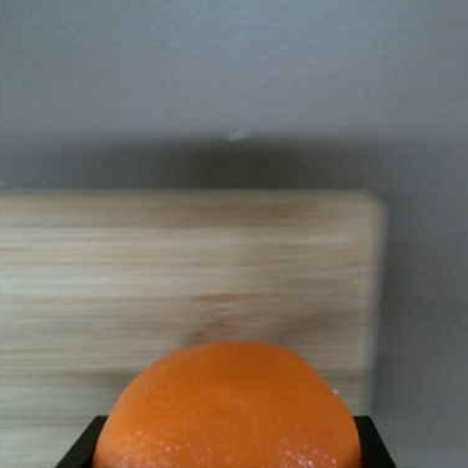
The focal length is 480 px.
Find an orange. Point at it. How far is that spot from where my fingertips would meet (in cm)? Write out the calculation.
Where the fingertips would meet: pixel (233, 433), depth ≈ 16.4 cm
Orange: pixel (227, 445), depth ≈ 11.2 cm
Forward = object depth - fingertip depth = 11.2 - 16.4 = -5.2 cm
Right of the fingertips ≈ 0.2 cm
Down from the fingertips ≈ -1.7 cm
Distance = sqrt(forward^2 + right^2 + down^2) = sqrt((-5.2)^2 + 0.2^2 + (-1.7)^2) = 5.5 cm
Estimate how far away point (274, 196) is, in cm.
16.5
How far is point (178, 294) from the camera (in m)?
0.170
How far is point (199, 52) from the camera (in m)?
0.158
